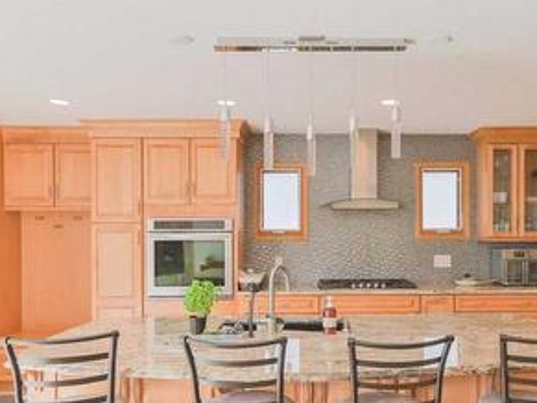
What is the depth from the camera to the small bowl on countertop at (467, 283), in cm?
537.5
